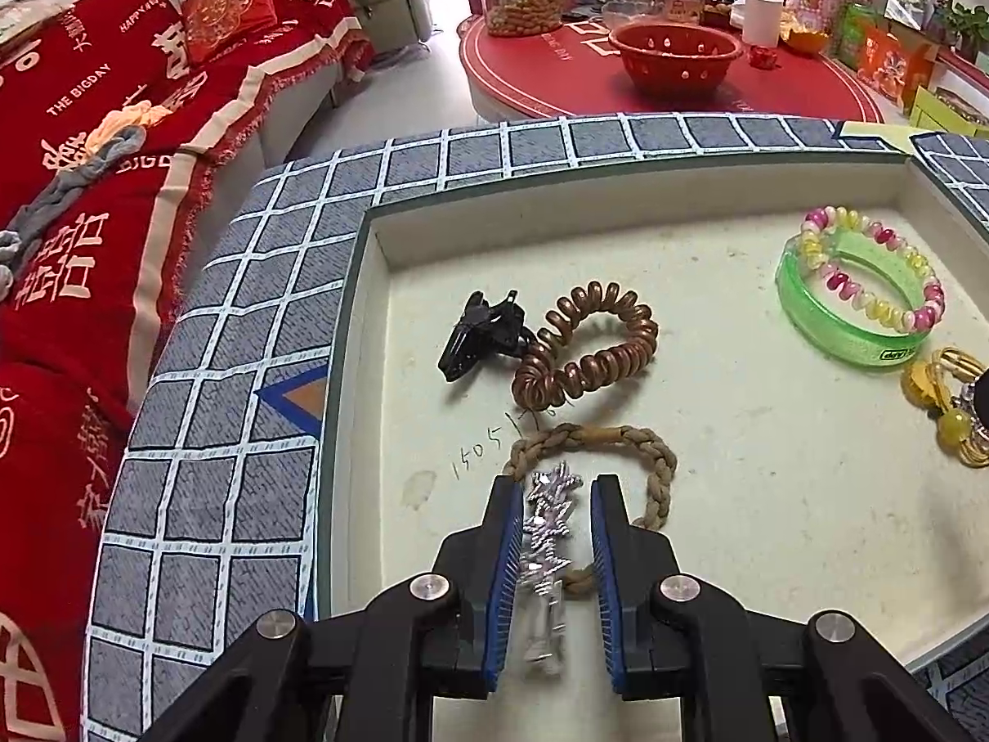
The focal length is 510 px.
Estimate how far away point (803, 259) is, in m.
0.181
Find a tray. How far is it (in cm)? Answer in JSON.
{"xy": [818, 490], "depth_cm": 14.5}
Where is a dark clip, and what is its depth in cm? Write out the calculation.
Location: (486, 328)
Opposite edges: (447, 342), (523, 315)
Size in pixels = sqrt((523 - 447)^2 + (342 - 315)^2) = 81 px
True size: about 2.8 cm
Distance from the camera = focal length * true size / size in pixels = 510 * 2.8 / 81 = 17.6 cm
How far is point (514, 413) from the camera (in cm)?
17.1
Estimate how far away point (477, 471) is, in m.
0.159
